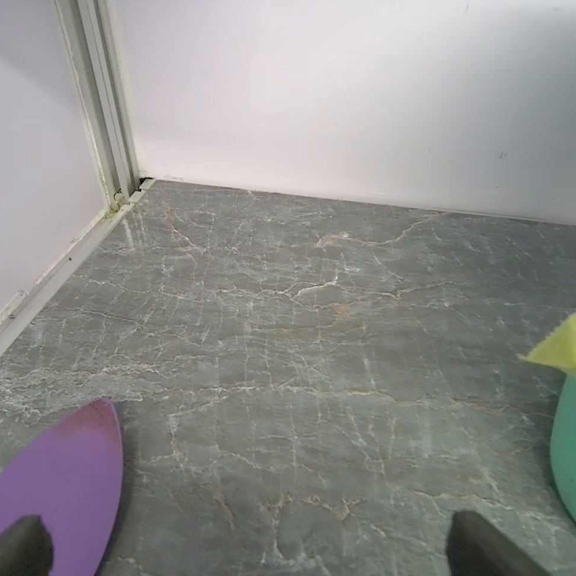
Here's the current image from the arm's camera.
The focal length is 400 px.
The remaining forward travel before the fingers are even with the purple trowel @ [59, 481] is 83 millimetres.
Relative to the end effector, the purple trowel falls on the left.
